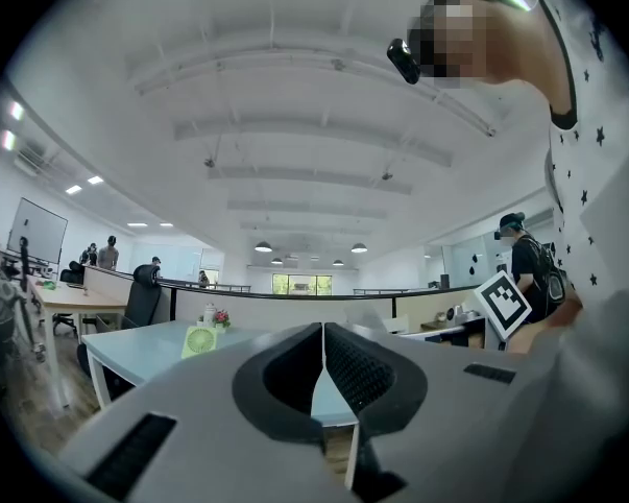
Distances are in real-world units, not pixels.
How far do you reckon point (x=329, y=278) is from point (x=233, y=205)?
15.4 feet.
what is distance between point (x=272, y=192) and point (x=320, y=223)
7.1 feet.
What's the camera's distance to point (x=320, y=223)?
19.0 feet.
I want to know how far point (x=272, y=192) is from the camera.
14.2 feet.
I'm trying to figure out how much farther back point (x=233, y=205) is than point (x=443, y=214). Any idea?
5.6 feet.
